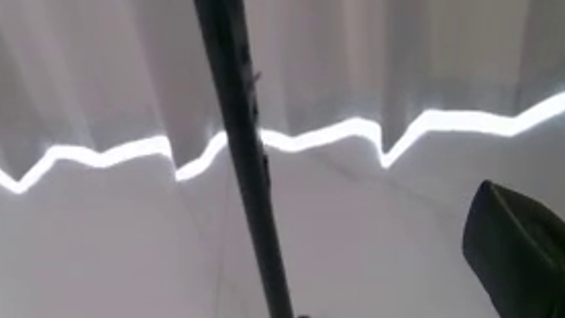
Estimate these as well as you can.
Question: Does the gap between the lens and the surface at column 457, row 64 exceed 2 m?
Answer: No.

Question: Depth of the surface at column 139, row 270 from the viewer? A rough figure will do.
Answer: Roughly 1.2 m.

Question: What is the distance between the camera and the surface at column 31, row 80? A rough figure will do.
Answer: Roughly 1.3 m.

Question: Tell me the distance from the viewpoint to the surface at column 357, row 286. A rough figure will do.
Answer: Roughly 1.1 m.

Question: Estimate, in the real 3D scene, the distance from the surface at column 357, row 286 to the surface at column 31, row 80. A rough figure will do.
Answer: Roughly 0.8 m.

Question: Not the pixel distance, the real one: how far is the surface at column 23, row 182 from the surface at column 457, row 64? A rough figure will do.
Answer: Roughly 0.9 m.

